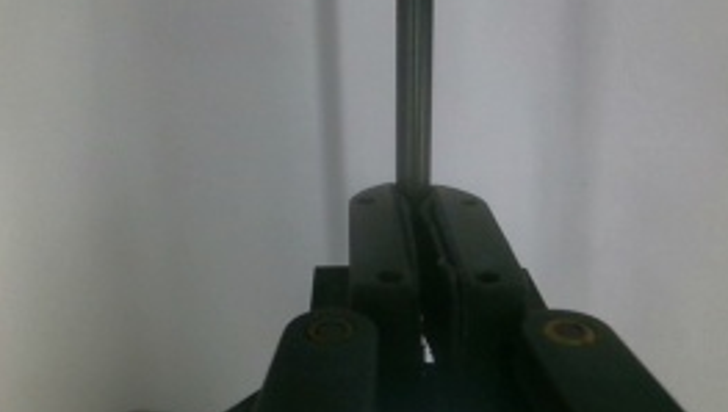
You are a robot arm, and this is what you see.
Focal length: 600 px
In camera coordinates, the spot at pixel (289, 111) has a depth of 17 centimeters.
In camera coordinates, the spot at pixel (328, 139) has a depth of 18 centimeters.
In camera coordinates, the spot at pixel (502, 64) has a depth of 17 centimeters.
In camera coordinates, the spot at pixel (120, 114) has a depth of 18 centimeters.
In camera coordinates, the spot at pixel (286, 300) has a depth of 18 centimeters.
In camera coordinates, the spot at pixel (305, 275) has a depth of 18 centimeters.
